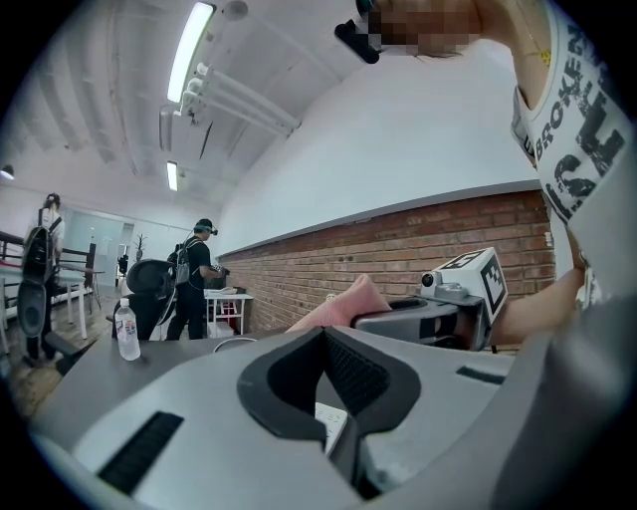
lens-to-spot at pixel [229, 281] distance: 3.0m
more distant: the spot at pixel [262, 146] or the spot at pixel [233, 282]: The spot at pixel [233, 282]
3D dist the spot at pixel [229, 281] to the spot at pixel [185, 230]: 2.6m
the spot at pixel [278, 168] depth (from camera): 1.7m
